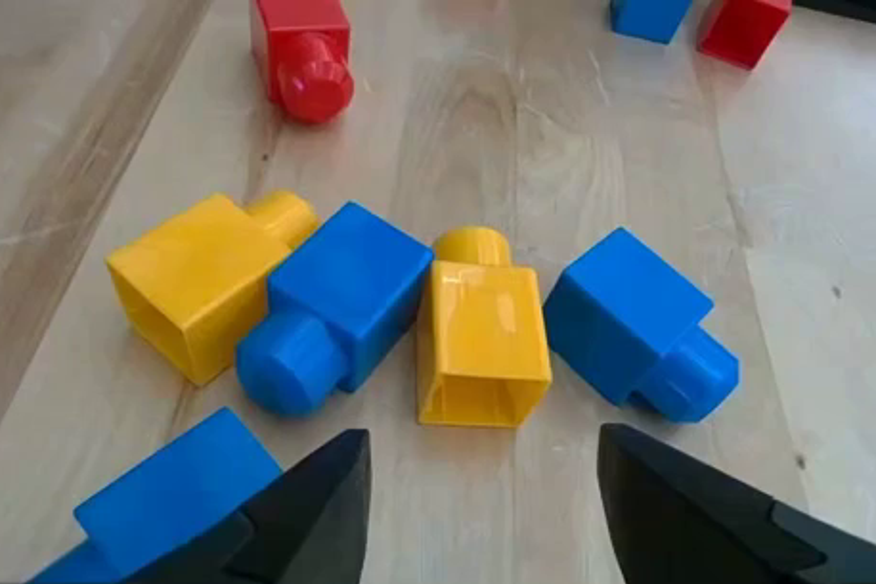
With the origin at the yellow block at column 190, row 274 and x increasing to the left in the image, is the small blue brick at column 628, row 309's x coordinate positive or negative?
negative
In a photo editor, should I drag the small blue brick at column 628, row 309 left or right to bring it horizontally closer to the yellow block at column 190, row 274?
left
